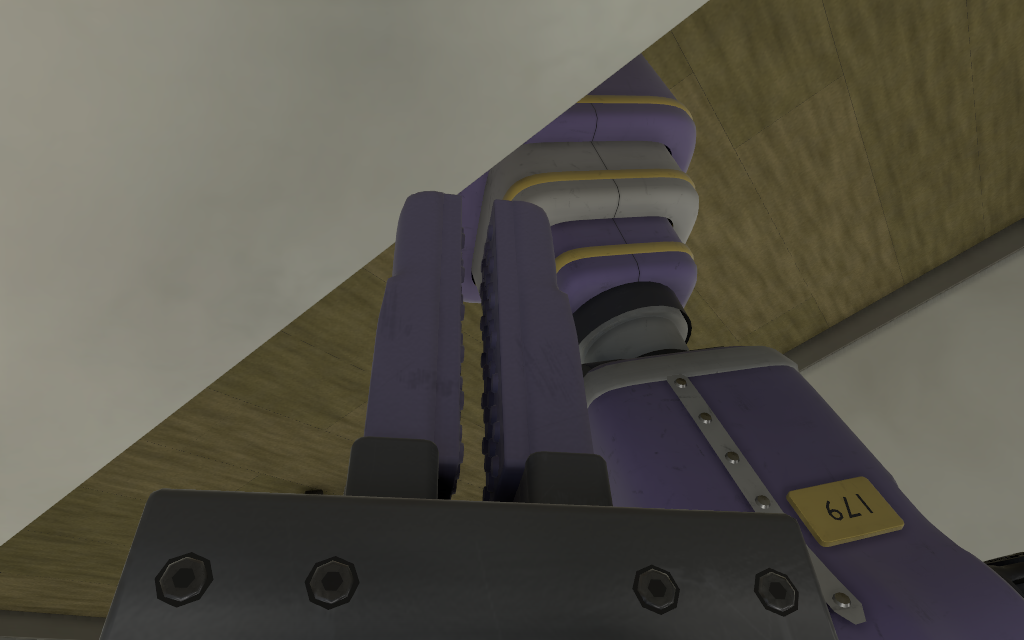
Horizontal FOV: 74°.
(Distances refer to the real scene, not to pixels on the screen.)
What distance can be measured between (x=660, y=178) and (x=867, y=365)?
68.71 inches

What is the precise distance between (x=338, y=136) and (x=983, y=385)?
6.971ft

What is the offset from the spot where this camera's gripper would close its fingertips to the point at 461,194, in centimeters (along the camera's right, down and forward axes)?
(-4.3, -10.8, 54.9)

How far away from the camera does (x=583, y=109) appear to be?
65.3 cm

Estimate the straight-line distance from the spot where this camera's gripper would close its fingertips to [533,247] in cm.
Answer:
1.9

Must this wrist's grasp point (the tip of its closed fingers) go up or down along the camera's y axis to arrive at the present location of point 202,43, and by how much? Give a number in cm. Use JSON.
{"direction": "up", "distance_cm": 9.3}

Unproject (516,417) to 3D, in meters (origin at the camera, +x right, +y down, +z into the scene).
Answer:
(0.001, 0.013, 0.092)

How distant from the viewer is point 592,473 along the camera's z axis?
86 millimetres

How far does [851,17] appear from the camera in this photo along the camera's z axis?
128.0 centimetres

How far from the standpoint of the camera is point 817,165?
5.160 feet

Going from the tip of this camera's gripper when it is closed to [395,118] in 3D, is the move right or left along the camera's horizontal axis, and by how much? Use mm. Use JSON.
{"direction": "left", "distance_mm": 47}

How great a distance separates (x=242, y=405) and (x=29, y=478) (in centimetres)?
126.5

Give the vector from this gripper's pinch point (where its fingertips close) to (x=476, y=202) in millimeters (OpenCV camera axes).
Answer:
(-28, -102, 558)

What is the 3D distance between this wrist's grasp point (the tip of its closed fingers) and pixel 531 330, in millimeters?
35

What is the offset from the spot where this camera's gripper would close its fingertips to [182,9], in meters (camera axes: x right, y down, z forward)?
(-0.118, -0.101, 0.130)

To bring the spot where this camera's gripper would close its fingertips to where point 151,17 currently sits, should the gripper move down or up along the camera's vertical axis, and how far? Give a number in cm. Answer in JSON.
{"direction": "up", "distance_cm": 9.8}

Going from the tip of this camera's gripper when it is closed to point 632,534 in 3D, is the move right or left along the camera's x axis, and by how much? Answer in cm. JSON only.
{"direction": "right", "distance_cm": 2.0}

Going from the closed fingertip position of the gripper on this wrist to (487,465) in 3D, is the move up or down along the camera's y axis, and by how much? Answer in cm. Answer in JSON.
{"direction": "down", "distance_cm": 3.8}

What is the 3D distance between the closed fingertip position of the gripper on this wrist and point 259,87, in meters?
0.21

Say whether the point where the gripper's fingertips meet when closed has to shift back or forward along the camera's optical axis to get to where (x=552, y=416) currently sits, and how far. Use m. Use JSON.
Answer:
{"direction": "back", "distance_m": 0.037}
